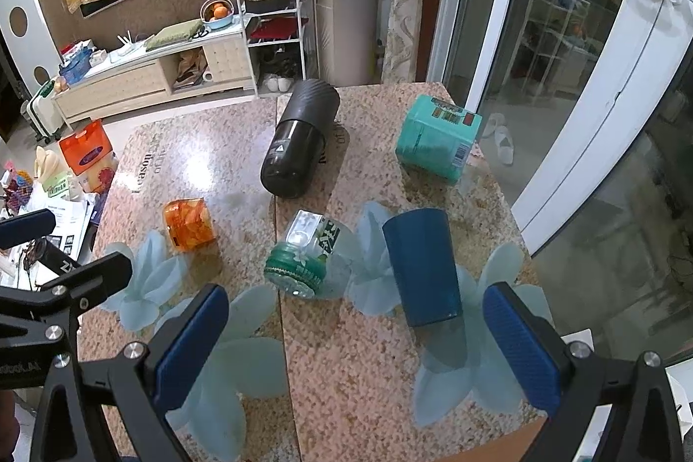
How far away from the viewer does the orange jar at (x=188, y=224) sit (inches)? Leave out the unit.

12.8

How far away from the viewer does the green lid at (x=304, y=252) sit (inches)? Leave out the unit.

12.0

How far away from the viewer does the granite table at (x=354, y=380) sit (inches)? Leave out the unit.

11.2

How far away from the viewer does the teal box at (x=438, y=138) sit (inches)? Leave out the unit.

14.5

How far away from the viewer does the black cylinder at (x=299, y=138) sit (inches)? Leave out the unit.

15.2

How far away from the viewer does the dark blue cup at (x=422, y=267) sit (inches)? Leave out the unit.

11.9

